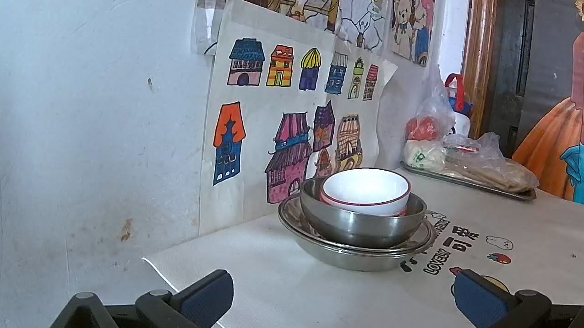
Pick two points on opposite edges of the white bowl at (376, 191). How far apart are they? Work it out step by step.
Real span ~ 8.7 cm
Opposite edges: (322, 184), (408, 196)
Apparent span = sqrt((408 - 322)**2 + (196 - 184)**2) = 87 px
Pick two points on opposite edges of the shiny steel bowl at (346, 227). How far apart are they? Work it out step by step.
Real span ~ 11.2 cm
Opposite edges: (301, 207), (420, 225)
Apparent span = sqrt((420 - 301)**2 + (225 - 207)**2) = 120 px
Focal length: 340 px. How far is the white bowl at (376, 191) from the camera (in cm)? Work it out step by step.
Depth = focal length * real span / apparent span = 340 * 8.7 / 87 = 34.0 cm
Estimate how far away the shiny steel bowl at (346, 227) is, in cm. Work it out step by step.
Depth = focal length * real span / apparent span = 340 * 11.2 / 120 = 31.7 cm
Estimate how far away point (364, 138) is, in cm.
58.3
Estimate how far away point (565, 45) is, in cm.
84.0
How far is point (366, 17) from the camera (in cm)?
48.4
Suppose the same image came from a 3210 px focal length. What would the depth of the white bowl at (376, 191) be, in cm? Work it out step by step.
Depth = focal length * real span / apparent span = 3210 * 8.7 / 87 = 321.0 cm
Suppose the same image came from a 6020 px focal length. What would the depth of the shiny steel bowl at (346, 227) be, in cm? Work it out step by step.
Depth = focal length * real span / apparent span = 6020 * 11.2 / 120 = 561.9 cm
